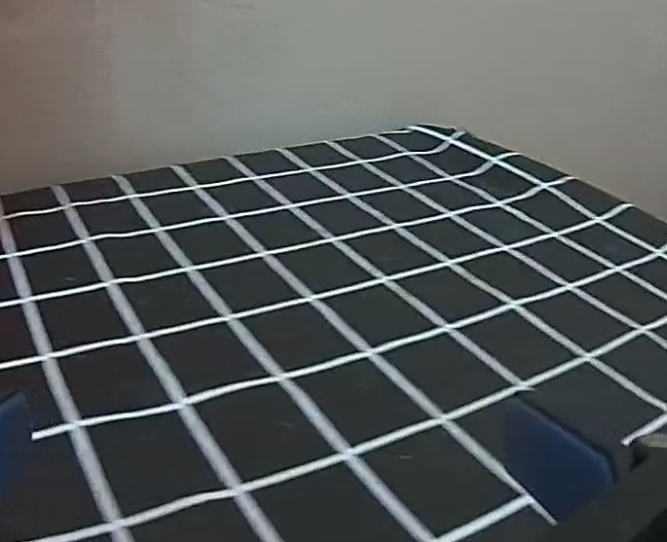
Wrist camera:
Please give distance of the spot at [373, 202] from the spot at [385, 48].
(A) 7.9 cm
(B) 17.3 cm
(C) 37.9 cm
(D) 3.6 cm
(B)
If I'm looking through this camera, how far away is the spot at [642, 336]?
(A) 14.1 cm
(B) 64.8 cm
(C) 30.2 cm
(C)
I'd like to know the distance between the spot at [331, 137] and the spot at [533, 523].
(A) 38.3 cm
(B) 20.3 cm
(A)
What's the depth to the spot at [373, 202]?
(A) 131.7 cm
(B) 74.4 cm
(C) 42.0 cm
(C)
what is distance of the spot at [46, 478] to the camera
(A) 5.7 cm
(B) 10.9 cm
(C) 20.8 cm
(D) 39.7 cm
(C)
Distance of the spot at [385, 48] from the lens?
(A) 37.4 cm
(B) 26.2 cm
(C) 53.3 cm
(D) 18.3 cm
(C)
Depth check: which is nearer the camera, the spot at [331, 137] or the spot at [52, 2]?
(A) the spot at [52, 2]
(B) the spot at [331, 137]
(A)
